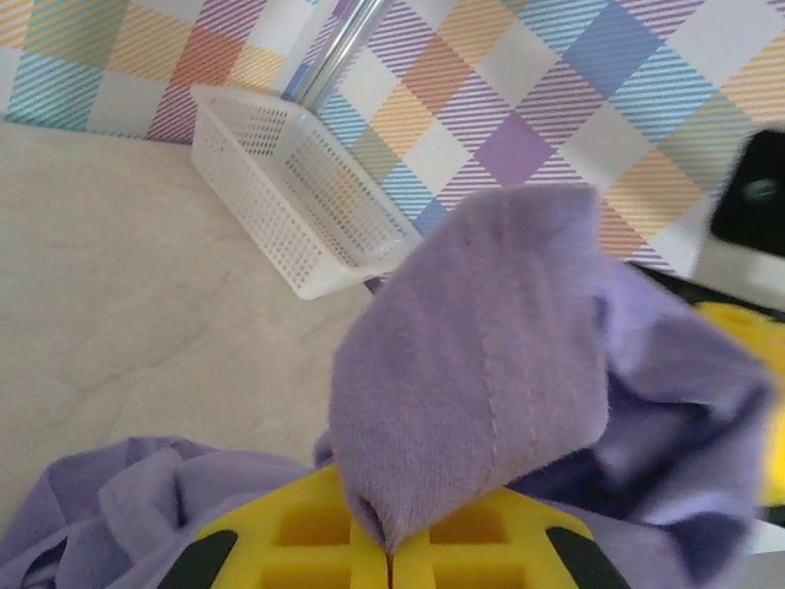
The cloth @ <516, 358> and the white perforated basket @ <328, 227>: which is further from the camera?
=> white perforated basket
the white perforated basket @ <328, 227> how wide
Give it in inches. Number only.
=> 13.7
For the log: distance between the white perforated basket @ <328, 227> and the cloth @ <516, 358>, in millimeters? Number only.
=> 761
